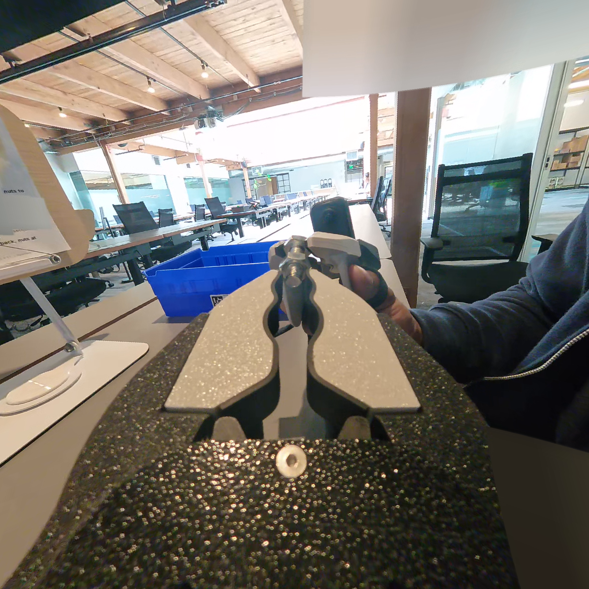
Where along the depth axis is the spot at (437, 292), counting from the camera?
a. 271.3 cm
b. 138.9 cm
b
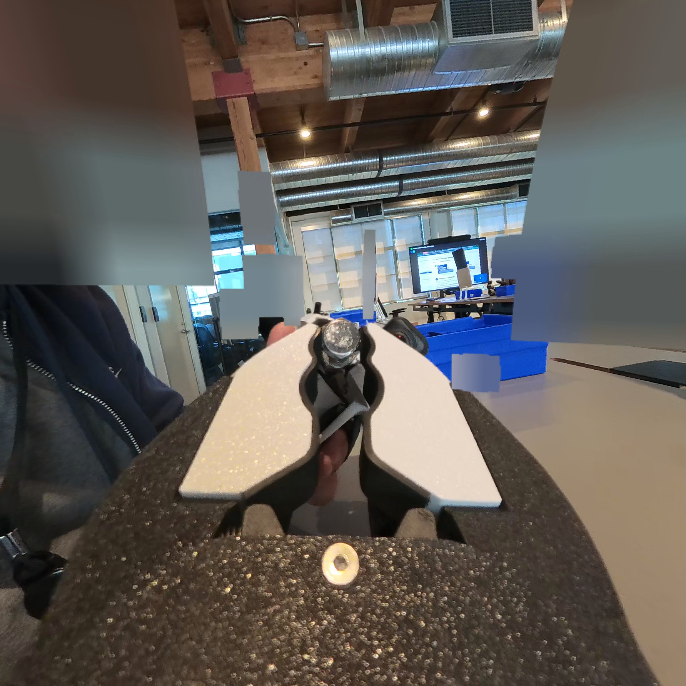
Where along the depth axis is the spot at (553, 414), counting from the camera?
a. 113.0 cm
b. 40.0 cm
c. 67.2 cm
b
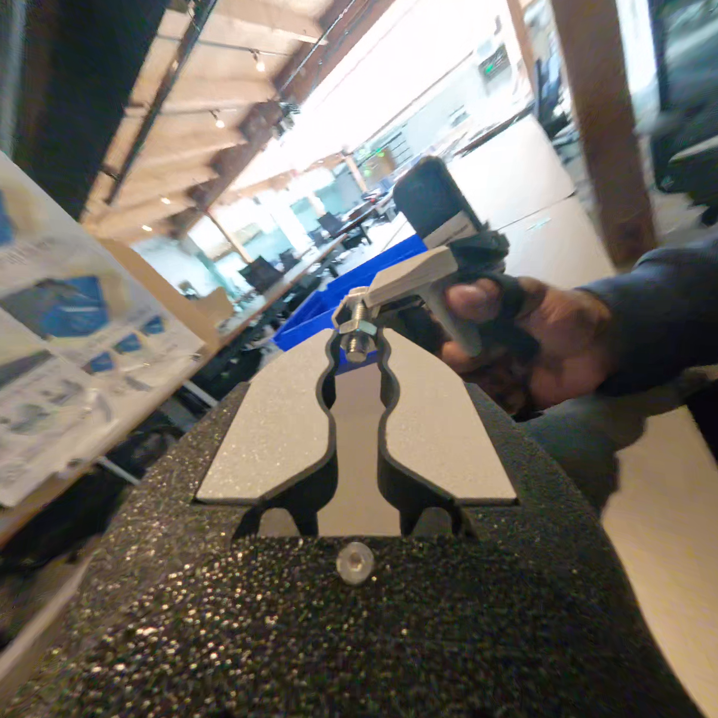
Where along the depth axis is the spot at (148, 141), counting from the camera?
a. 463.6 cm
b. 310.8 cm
a
